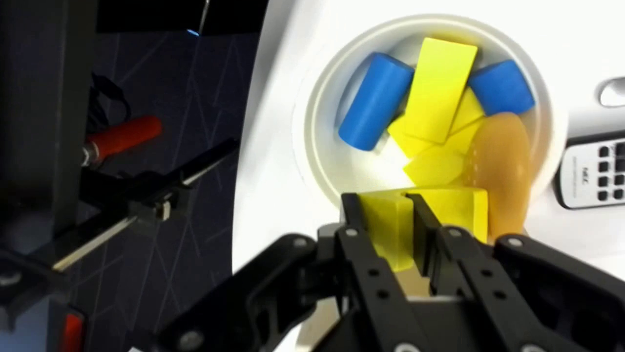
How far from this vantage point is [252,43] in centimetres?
101.4

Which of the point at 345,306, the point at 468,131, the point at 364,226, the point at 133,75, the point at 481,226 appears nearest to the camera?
the point at 345,306

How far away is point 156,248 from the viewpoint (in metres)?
1.38

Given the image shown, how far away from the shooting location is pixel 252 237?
1.128 ft

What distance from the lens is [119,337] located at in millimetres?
1654

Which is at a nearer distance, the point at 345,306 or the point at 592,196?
the point at 345,306

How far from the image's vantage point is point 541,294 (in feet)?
0.36

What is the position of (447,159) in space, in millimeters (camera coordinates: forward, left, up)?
(238, -87, 12)

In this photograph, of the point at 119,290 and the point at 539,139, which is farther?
the point at 119,290

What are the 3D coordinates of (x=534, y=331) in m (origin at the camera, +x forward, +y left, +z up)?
(0.075, -0.045, -0.032)

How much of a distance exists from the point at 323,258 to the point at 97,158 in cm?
23.7

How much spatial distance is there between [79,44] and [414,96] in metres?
0.18

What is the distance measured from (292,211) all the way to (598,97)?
24.0 centimetres

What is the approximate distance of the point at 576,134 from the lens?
0.25 meters

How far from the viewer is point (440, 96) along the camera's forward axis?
0.22 metres

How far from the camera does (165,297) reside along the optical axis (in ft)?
4.86

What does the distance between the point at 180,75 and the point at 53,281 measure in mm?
1019

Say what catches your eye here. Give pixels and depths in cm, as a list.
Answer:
- round white bowl (317,142): 25.1 cm
